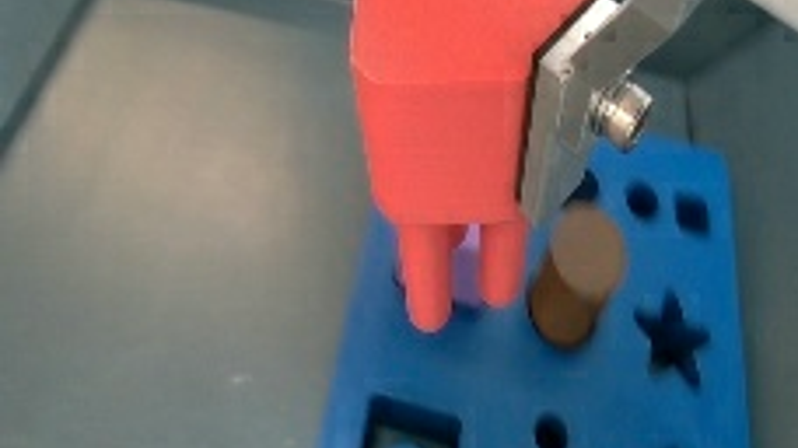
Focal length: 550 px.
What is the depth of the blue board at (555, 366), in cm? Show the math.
Physical size ≈ 22.6 cm
Opposite edges: (346, 318), (742, 410)
Size in the image = √((742 − 346)² + (410 − 318)²) = 407 px
Depth = focal length × physical size ÷ size in the image = 550 × 22.6 ÷ 407 = 30.5 cm
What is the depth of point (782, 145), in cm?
37.4
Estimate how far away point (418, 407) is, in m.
0.296
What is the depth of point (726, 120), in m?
0.418
